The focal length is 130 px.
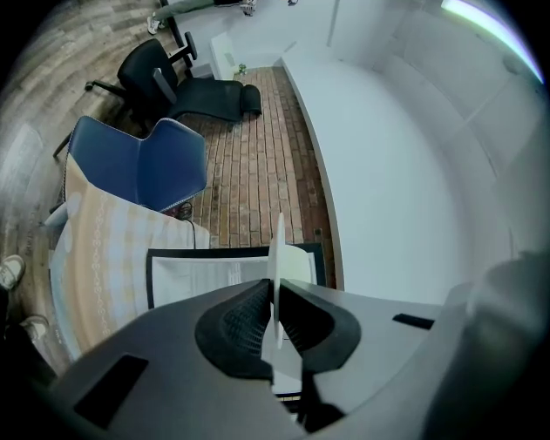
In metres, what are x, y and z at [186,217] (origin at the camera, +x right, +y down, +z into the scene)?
(-0.457, -0.012, 0.600)

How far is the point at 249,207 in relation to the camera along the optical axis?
73.7 cm

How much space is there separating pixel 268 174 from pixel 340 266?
2.116 ft

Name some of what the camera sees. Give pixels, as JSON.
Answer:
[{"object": "plate", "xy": [278, 258]}]

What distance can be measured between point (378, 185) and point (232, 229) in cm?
86.7

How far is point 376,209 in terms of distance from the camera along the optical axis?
1.933ft

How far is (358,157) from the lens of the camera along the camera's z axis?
661mm

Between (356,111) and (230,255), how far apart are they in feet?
4.266

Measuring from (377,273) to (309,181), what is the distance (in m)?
0.624

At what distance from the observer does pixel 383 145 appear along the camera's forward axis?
686 millimetres

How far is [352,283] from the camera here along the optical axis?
515mm

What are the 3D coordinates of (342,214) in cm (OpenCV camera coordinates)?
(32.3, -2.4, 58.6)

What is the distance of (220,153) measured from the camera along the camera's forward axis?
829 millimetres

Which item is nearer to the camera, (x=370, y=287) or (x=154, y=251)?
(x=154, y=251)

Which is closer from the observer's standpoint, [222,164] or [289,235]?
[289,235]

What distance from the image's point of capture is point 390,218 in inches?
22.75

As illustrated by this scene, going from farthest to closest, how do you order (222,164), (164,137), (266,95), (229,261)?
(266,95), (222,164), (164,137), (229,261)

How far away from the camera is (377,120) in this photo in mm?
749
